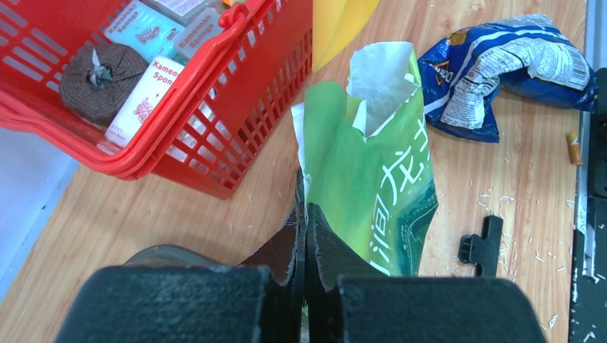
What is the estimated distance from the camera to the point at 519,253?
383 mm

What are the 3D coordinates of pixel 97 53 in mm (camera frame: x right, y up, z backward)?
(-272, 155, -394)

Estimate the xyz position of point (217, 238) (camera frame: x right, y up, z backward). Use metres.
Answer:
(-0.127, -0.088, -0.427)

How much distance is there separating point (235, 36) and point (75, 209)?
1.332 feet

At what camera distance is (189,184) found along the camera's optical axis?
31.5 centimetres

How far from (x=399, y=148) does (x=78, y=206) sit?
0.480 m

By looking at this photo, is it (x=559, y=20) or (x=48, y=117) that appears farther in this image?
(x=559, y=20)

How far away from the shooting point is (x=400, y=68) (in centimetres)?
23.5

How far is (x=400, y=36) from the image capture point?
0.510 metres

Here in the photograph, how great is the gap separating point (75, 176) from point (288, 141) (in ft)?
1.111

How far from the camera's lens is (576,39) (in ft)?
1.559

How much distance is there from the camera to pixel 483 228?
1.298 ft

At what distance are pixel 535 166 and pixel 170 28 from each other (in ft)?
1.744

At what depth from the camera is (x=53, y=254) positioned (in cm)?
44.2

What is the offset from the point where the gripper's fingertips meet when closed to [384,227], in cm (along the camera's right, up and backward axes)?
(6.2, -2.5, -9.9)

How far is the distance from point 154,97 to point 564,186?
0.522 meters

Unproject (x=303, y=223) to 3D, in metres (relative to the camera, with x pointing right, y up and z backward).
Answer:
(-0.002, -0.018, -0.116)

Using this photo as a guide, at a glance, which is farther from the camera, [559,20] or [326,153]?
[559,20]

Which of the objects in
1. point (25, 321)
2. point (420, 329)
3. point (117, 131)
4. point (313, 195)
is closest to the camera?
point (420, 329)

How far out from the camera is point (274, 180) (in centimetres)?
44.7

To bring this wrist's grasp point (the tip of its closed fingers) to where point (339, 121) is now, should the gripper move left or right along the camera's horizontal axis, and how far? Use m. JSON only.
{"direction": "right", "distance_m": 0.020}

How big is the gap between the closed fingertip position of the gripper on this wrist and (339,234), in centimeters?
4.3

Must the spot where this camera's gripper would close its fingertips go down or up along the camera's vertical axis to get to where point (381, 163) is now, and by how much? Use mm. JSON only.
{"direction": "up", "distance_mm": 26}

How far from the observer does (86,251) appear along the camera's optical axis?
0.438m

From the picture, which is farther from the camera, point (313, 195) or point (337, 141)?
point (337, 141)

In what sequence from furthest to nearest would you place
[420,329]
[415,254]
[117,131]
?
[117,131]
[415,254]
[420,329]

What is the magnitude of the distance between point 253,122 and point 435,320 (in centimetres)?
36.4
